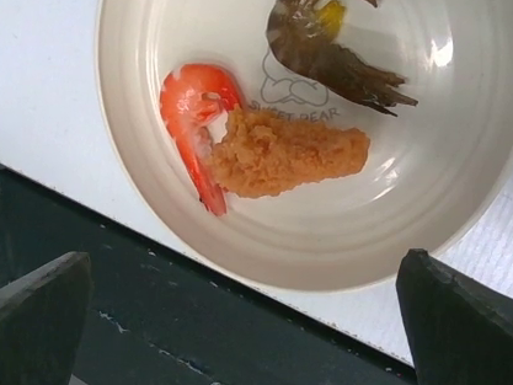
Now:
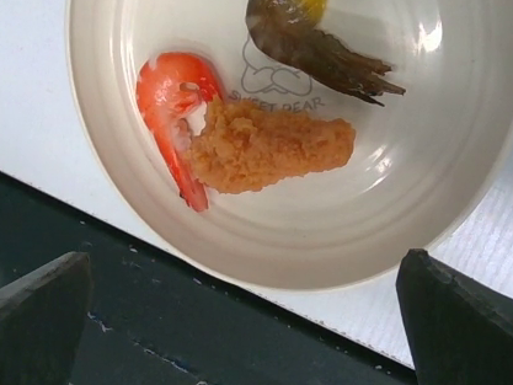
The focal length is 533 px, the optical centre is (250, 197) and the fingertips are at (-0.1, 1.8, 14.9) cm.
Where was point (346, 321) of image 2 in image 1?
[358, 324]
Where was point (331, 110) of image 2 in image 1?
[346, 119]
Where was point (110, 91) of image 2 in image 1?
[134, 100]
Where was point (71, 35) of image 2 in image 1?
[100, 46]
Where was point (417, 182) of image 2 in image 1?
[428, 189]
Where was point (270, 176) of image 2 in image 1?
[287, 182]
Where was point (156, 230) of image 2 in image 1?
[177, 234]
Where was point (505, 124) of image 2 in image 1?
[511, 136]
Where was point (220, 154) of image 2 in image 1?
[241, 160]
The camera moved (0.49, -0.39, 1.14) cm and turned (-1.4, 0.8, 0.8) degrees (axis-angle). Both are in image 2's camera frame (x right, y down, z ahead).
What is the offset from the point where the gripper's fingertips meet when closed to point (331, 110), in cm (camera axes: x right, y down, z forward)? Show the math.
Same point in image 1: (346, 119)
Lens distortion: small
Without the rotation = (346, 119) rotated by (1.4, -0.8, -0.8) degrees = (338, 105)
Disparity in x = 338 - 331 = 7 px, too small to triangulate
Depth ≈ 22.6 cm
Right of the camera = (x - centre x) * depth / focal length = (331 - 250) * 22.6 / 533 = 3.4 cm
Down from the camera = (y - centre y) * depth / focal length = (110 - 197) * 22.6 / 533 = -3.7 cm
Offset = (right, down, depth) - fingertips = (3.4, -3.7, 22.6) - (-0.1, 1.8, 14.9) = (3.5, -5.5, 7.7) cm
Would closing now pinch that exact spot? no
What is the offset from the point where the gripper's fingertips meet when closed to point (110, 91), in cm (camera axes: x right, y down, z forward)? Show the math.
Same point in image 1: (134, 100)
Lens distortion: small, but the shift is too small to rely on once the turn is undone
Depth ≈ 26.6 cm
Right of the camera = (x - centre x) * depth / focal length = (110 - 250) * 26.6 / 533 = -7.0 cm
Down from the camera = (y - centre y) * depth / focal length = (91 - 197) * 26.6 / 533 = -5.3 cm
Offset = (right, down, depth) - fingertips = (-7.0, -5.3, 26.6) - (-0.1, 1.8, 14.9) = (-6.9, -7.1, 11.7) cm
Would closing now pinch that exact spot? no
